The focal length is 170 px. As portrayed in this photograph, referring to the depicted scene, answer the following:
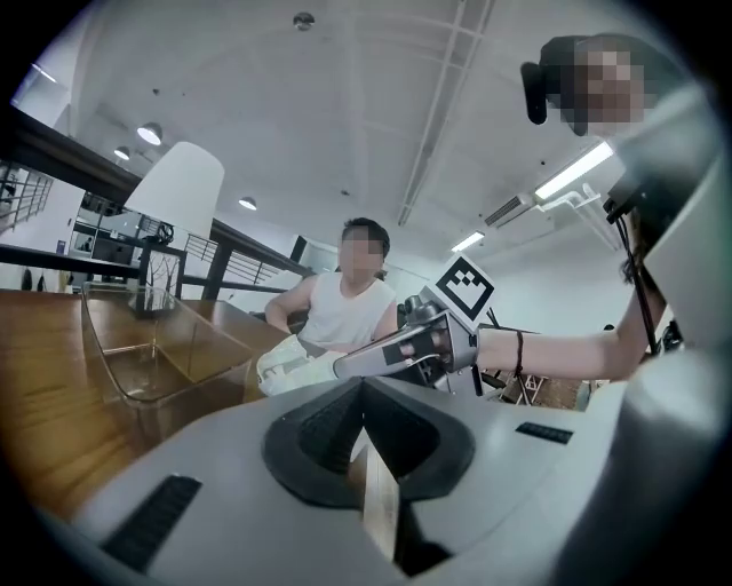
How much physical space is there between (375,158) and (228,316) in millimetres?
3380

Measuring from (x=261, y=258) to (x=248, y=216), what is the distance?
5.638m

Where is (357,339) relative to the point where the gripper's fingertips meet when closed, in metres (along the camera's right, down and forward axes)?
(-0.035, 0.154, 0.649)

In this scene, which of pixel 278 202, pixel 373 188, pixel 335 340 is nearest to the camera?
pixel 335 340

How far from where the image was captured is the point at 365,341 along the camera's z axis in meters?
0.761

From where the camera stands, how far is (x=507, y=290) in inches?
138.71

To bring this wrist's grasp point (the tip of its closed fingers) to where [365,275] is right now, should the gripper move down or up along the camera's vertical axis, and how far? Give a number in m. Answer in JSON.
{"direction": "up", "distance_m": 0.124}

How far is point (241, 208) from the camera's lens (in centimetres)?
467.1

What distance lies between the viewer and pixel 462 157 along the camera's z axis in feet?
6.493

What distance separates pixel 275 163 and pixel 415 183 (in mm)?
3216

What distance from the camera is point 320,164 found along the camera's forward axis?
3.070m

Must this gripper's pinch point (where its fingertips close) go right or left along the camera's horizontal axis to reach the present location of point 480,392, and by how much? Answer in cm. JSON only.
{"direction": "right", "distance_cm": 12.1}

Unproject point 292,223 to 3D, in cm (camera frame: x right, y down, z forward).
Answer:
(-225.4, -220.5, 504.2)

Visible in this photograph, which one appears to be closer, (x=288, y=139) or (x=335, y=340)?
(x=335, y=340)

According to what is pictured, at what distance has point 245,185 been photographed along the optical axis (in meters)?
4.256

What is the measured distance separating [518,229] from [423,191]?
196.6 centimetres

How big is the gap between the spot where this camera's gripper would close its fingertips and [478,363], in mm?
129

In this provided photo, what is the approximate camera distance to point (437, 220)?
12.377 ft

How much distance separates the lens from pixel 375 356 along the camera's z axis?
0.166 meters

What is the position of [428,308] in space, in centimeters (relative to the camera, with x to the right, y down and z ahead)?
(6.9, 1.6, 17.8)

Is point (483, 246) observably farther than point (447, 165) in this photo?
Yes

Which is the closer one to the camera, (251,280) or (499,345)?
(499,345)

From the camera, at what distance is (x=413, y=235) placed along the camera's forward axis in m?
4.880

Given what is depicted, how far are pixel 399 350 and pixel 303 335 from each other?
30.50 inches

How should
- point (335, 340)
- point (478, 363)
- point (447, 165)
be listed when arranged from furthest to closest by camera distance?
1. point (447, 165)
2. point (335, 340)
3. point (478, 363)

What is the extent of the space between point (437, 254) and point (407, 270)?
3.395ft

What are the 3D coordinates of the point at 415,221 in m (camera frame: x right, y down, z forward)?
(1.354, -1.861, 4.187)
